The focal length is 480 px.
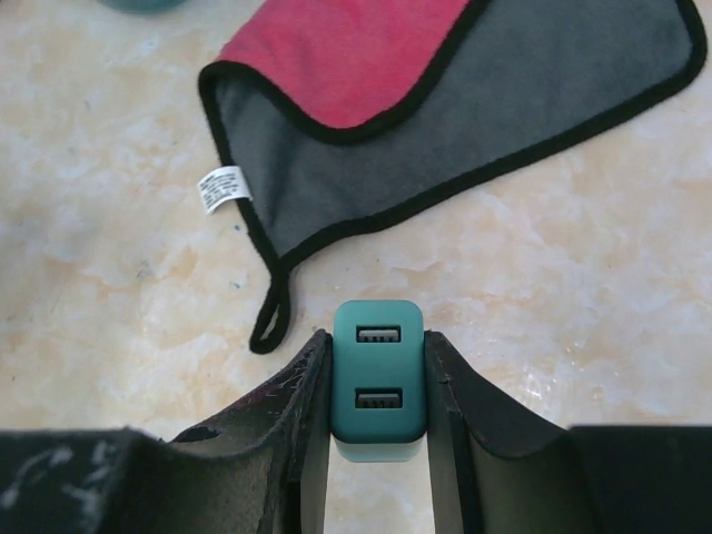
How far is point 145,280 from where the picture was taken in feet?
0.971

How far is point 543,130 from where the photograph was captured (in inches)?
10.41

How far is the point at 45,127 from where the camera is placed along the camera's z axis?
32.4 cm

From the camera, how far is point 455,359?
0.111 m

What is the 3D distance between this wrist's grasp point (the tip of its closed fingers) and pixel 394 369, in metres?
0.022

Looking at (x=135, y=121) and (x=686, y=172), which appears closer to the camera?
(x=686, y=172)

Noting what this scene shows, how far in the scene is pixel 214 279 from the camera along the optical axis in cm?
28.9

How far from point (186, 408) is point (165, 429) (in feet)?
0.055

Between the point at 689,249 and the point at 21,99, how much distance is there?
41.8cm

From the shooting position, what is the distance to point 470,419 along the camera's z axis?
77 mm

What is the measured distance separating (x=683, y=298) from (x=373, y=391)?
0.207 metres

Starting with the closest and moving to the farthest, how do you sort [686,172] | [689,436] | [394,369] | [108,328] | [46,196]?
1. [689,436]
2. [394,369]
3. [686,172]
4. [108,328]
5. [46,196]

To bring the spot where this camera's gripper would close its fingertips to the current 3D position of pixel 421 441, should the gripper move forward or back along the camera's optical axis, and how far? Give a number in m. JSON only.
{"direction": "back", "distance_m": 0.023}

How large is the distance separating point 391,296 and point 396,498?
0.108 meters

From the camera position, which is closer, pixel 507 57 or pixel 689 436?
pixel 689 436

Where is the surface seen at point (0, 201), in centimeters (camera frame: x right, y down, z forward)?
(-22.3, -4.1, 32.1)

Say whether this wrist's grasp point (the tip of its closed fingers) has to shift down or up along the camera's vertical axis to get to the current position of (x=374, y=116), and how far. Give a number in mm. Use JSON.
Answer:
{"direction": "up", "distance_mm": 107}

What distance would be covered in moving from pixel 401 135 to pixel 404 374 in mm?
182

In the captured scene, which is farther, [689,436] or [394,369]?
[394,369]

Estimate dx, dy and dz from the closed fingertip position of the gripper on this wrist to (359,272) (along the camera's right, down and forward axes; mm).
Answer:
(-6, -19, 126)

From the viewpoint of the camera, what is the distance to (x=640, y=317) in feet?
0.802

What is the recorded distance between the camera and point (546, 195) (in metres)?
0.263

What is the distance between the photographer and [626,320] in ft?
0.805

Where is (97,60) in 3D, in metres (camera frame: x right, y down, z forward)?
(-0.166, -0.134, 0.325)

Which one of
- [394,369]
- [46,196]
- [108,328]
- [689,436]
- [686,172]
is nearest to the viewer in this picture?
[689,436]

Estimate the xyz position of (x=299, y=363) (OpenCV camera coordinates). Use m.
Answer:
(-0.012, 0.022, 0.111)

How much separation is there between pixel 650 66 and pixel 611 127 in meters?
0.042
